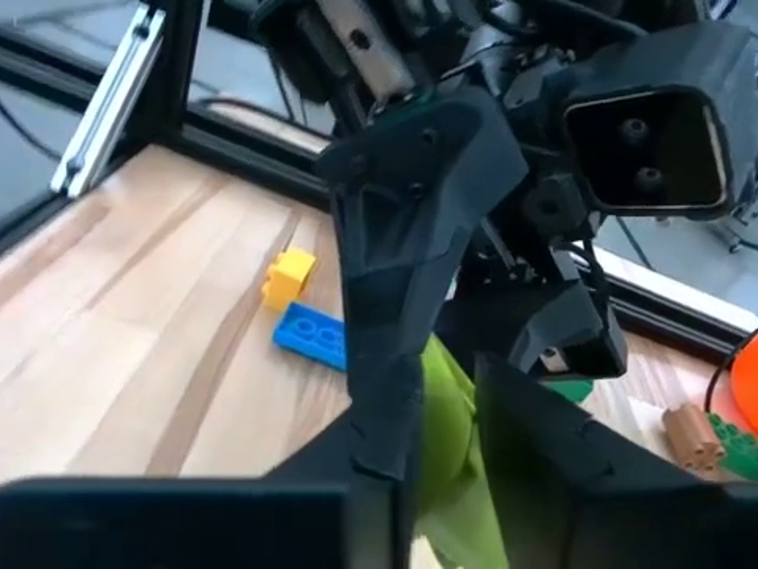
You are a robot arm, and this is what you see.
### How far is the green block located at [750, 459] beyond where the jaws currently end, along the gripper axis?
23.7 centimeters

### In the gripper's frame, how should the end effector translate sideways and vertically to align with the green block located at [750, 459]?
26.8 centimeters to the right and 21.6 centimeters down

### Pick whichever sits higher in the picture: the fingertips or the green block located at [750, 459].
the fingertips

